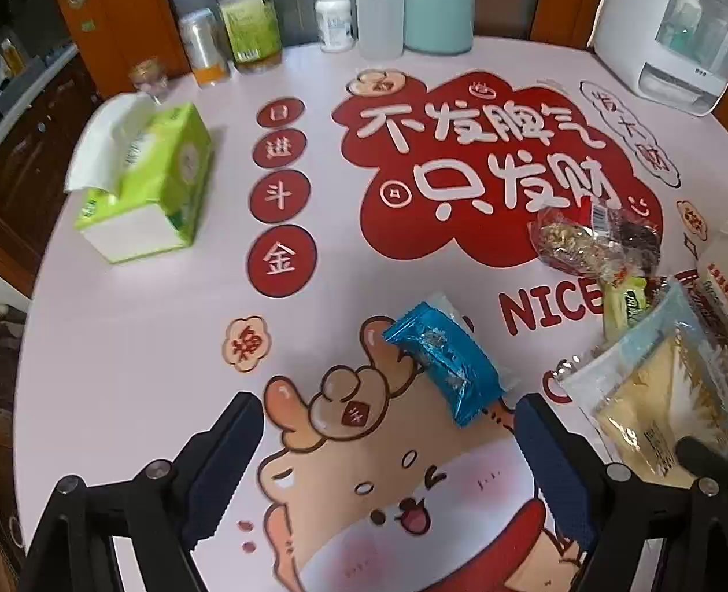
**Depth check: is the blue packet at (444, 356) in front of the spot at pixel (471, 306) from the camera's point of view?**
Yes

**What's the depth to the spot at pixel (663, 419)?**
15.7 centimetres

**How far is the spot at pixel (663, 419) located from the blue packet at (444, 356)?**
15.6 centimetres

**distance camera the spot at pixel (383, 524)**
17.7 centimetres

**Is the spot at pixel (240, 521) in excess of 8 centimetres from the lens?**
Yes

